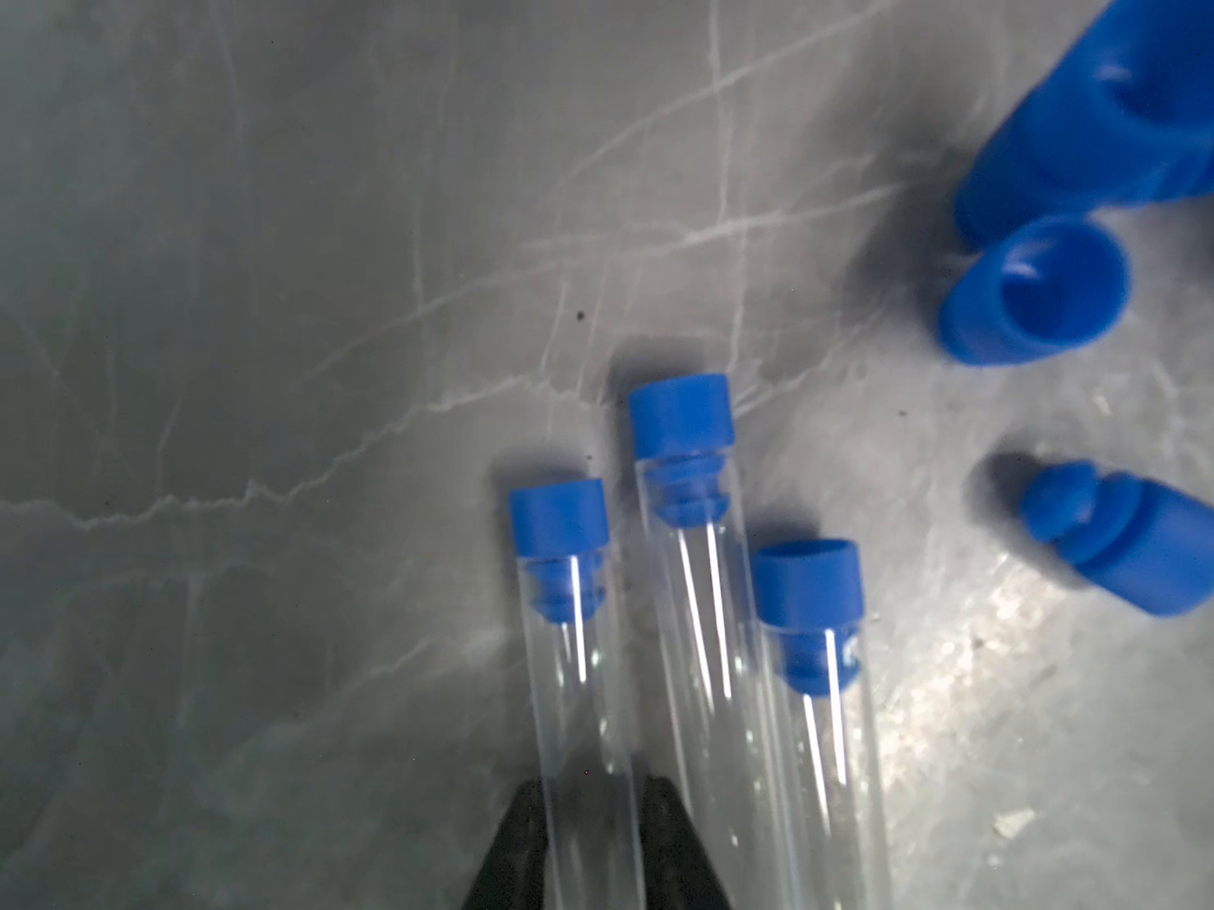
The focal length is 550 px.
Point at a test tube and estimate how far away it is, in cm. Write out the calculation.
Pixel: (556, 515)
Edges: (538, 741), (630, 730)
Apparent size = sqrt((630 - 538)^2 + (741 - 730)^2) = 93 px
Physical size ≈ 1.6 cm
Depth = focal length * physical size / apparent size = 550 * 1.6 / 93 = 9.5 cm
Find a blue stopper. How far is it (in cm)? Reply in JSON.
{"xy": [1137, 535], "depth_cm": 7.2}
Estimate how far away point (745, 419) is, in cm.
9.0
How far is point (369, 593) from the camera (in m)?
0.101
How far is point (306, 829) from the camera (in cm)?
10.5
